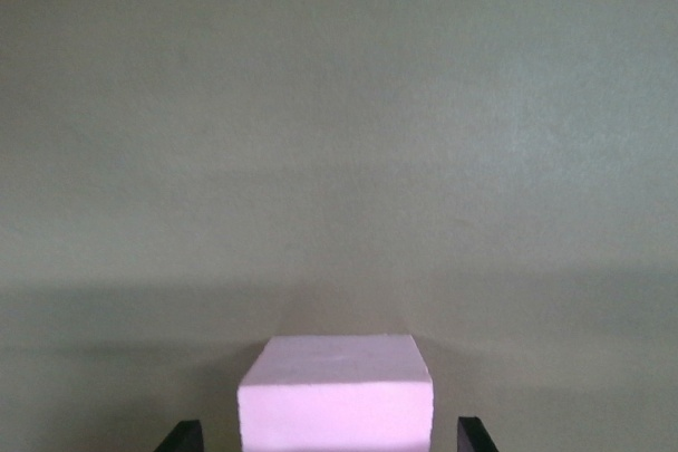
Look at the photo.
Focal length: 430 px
1. How far would my fingertips travel in a straight line to get to the pink block at [335, 441], in cm? Tell me briefly.
3.6 centimetres, roughly.
